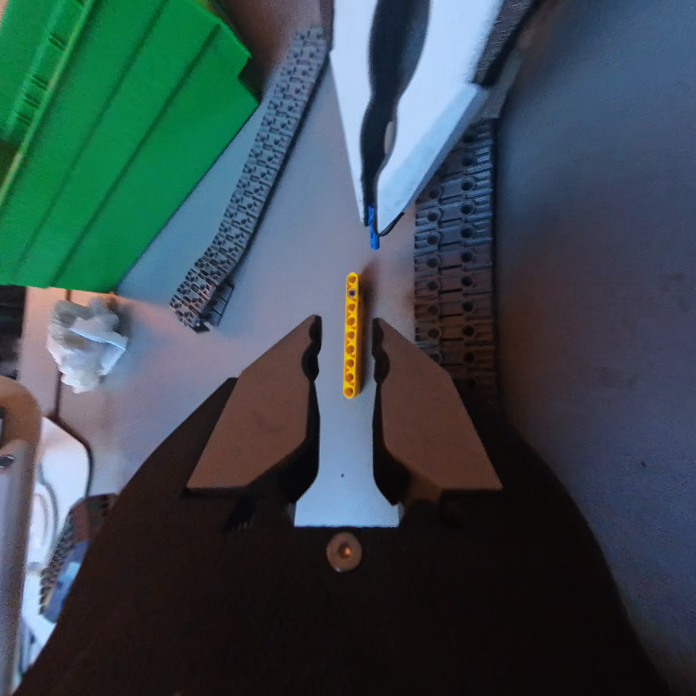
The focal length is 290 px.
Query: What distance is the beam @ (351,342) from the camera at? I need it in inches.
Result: 6.6
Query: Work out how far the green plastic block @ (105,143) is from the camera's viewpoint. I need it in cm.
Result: 20.9
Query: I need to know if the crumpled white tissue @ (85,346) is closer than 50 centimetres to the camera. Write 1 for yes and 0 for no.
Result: 1
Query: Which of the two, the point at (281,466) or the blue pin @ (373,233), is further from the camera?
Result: blue pin @ (373,233)
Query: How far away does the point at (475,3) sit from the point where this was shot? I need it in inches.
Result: 3.1
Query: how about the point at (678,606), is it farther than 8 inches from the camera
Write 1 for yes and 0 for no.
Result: 0
